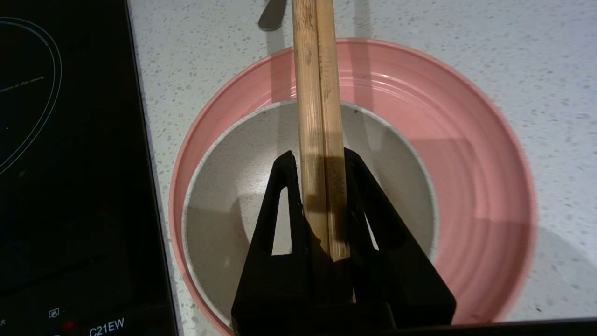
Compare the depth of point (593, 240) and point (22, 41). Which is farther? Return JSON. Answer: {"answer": "point (22, 41)"}
